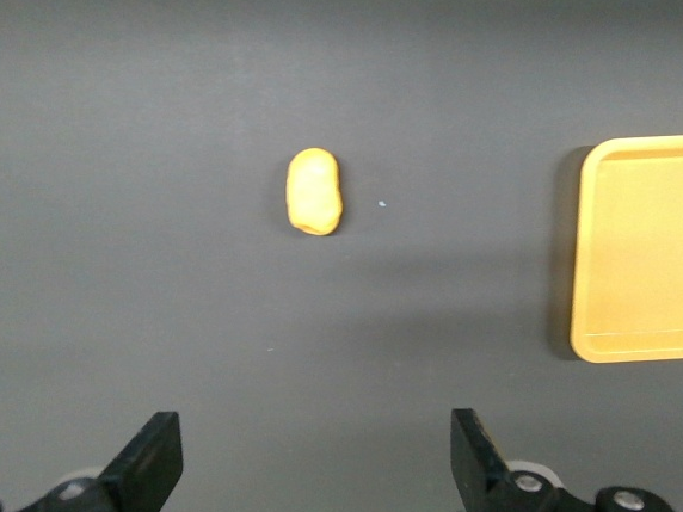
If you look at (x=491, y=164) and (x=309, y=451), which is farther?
(x=309, y=451)

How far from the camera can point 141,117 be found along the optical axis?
0.519 meters

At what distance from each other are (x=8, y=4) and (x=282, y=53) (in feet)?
0.952

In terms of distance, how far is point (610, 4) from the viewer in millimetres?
494

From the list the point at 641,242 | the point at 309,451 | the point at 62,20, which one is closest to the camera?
the point at 62,20

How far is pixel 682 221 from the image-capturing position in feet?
1.769

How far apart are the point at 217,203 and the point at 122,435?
33.7 cm

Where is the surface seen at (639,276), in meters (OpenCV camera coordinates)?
(0.361, 0.025, 0.553)

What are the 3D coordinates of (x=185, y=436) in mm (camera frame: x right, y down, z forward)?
(-205, 238, 604)

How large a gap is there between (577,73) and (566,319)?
0.288 m

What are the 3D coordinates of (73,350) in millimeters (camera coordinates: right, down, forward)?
(-337, 119, 578)

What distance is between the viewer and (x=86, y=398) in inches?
23.32

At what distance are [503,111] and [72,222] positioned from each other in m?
0.513

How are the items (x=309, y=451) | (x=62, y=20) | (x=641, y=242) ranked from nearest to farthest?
(x=62, y=20), (x=641, y=242), (x=309, y=451)

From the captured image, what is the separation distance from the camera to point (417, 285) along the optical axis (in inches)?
22.05

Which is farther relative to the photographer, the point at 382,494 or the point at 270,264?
the point at 382,494

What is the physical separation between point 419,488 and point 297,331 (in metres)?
0.280

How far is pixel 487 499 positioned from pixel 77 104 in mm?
572

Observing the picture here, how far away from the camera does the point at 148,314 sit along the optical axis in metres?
0.568

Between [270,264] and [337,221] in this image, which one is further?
[270,264]

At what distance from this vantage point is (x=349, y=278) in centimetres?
55.9

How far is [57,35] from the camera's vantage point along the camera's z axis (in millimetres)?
501

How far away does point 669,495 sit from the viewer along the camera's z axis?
2.047ft
